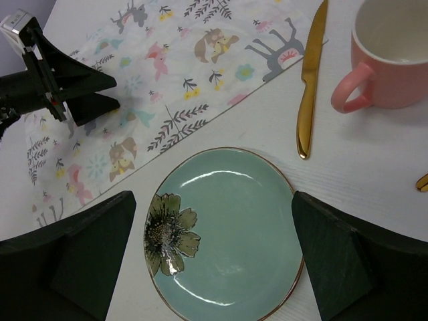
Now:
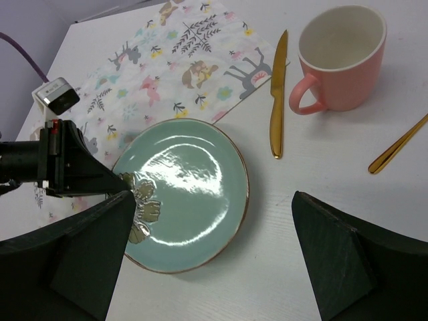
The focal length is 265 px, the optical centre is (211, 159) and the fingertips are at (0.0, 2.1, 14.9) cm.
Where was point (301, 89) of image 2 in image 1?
[352, 82]
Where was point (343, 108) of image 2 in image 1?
[392, 106]
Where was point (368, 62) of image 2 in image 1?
out of view
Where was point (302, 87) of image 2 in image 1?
[353, 81]
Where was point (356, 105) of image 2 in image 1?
[408, 103]
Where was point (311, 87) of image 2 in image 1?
[363, 80]
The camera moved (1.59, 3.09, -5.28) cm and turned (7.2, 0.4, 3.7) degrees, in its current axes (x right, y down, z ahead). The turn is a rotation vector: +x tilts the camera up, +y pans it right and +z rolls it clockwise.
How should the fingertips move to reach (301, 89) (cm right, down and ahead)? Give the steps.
In image 1: (352, 82)
Lens distortion: small
Without the rotation = (352, 82) rotated by (-7.2, -0.4, -3.7) degrees = (341, 109)
Disparity in x = 341 - 301 = 40 px
Pixels from centre = 341 - 211 = 130 px
Depth = (focal length * move right - pixels from centre * move ahead) / disparity = (265 * 1.59 - 130 * (-5.28)) / 40 = (421.35 - (-686.4)) / 40 = 1107.75 / 40 = 27.7 cm
Right of the camera ≈ 9.6 cm
Down from the camera ≈ -7.4 cm
Offset = (right, down, depth) - fingertips = (9.6, -7.4, 27.7) - (0.0, 2.1, 14.9) = (9.6, -9.5, 12.8) cm
Between the fingers? no
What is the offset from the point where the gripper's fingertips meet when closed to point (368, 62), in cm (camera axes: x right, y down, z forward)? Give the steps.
In image 1: out of view, so can't triangulate
Depth by eye ≈ 24.2 cm
Right of the camera ≈ 14.5 cm
Down from the camera ≈ -9.0 cm
Offset = (right, down, depth) - fingertips = (14.5, -9.0, 24.2) - (0.0, 2.1, 14.9) = (14.5, -11.1, 9.3) cm
Between the fingers? no
